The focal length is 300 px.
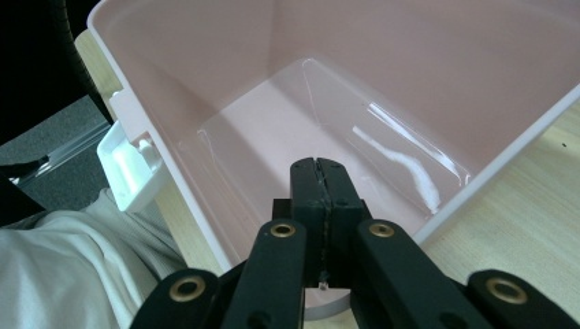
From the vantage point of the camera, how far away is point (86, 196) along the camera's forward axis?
1.092m

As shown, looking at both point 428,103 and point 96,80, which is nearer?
point 428,103

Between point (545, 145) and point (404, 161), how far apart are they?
9.8 centimetres

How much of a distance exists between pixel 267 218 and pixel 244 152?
66mm

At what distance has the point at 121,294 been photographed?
240mm

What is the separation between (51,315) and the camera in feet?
0.709

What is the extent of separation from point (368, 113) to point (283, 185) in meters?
0.094

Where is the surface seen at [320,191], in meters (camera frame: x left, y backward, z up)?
(-0.009, -0.088, -0.008)

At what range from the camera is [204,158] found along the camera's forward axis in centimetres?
26.2

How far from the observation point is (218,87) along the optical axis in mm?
270

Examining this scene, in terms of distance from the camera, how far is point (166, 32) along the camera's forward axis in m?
0.212

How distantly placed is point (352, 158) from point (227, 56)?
136 mm

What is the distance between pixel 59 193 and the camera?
44.36 inches

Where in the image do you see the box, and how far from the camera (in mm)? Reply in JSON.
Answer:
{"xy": [274, 103], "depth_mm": 280}

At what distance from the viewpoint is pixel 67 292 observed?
0.232m

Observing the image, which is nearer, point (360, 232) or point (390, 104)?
point (360, 232)

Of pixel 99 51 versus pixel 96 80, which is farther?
pixel 99 51

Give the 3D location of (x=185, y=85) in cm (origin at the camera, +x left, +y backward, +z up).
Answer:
(8.7, -24.8, 6.5)
